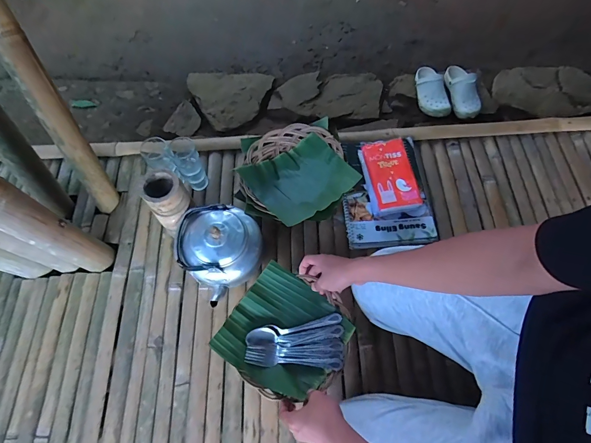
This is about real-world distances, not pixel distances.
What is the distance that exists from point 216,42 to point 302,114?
797 millimetres

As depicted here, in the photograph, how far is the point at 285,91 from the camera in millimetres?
1411

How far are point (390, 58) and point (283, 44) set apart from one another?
0.56 metres

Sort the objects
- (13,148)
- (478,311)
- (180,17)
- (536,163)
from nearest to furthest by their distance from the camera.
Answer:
(478,311) → (13,148) → (536,163) → (180,17)

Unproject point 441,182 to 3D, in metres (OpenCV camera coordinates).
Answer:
(0.392, -0.106, 0.864)

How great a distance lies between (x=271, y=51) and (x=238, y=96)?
0.44 m

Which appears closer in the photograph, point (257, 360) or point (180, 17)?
point (257, 360)

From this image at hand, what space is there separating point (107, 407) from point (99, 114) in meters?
1.27

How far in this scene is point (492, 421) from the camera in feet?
1.38

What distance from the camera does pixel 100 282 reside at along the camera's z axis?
0.78m

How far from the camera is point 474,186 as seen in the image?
852 millimetres

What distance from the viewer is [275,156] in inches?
32.36

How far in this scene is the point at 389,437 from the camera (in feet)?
1.63

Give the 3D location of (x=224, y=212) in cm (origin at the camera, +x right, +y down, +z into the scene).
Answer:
(-15.6, -2.0, 70.5)

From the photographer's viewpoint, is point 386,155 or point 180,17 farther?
point 180,17

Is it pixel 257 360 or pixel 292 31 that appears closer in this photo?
pixel 257 360

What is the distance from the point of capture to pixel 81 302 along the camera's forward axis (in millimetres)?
744

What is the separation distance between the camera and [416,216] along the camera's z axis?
31.57 inches

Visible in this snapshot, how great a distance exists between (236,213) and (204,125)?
821mm

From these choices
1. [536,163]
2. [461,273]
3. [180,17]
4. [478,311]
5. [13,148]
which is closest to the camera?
[461,273]

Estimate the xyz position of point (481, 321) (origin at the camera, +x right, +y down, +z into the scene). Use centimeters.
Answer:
(28.0, 15.0, 48.3)

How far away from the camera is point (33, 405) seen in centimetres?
67.8

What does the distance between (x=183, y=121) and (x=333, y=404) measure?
125.4cm
